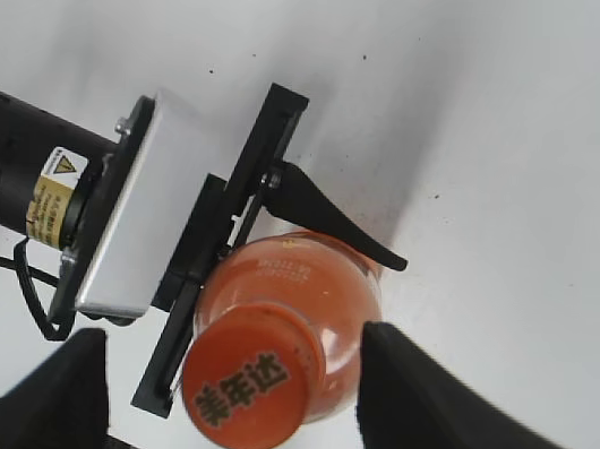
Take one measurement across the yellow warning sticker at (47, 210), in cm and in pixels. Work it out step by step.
Actual size ≈ 1.5 cm
Endpoints: (28, 206), (63, 215)
Size in the image = √((63 - 28)² + (215 - 206)²) = 36 px
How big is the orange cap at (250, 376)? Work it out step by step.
Actual size ≈ 3.2 cm
Endpoints: (217, 443), (285, 308)
Size in the image = √((285 - 217)² + (443 - 308)²) = 151 px
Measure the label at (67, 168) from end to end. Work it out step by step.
Actual size ≈ 1.5 cm
Endpoints: (48, 158), (80, 175)
Size in the image = √((80 - 48)² + (175 - 158)²) = 36 px
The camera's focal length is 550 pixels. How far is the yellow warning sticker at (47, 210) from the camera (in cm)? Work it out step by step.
Depth = focal length · actual size / size in the image = 550 · 1.5 / 36 = 22.9 cm
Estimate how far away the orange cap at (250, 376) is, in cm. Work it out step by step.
Depth = focal length · actual size / size in the image = 550 · 3.2 / 151 = 11.7 cm
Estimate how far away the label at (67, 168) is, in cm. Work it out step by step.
Depth = focal length · actual size / size in the image = 550 · 1.5 / 36 = 22.9 cm
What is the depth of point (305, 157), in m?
0.351
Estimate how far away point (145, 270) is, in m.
0.169
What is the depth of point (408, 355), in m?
0.102
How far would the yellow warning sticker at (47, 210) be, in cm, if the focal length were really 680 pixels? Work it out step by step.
Depth = focal length · actual size / size in the image = 680 · 1.5 / 36 = 28.3 cm
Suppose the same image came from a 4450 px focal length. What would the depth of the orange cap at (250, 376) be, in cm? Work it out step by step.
Depth = focal length · actual size / size in the image = 4450 · 3.2 / 151 = 94.3 cm
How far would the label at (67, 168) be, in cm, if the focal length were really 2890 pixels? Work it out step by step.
Depth = focal length · actual size / size in the image = 2890 · 1.5 / 36 = 120.4 cm
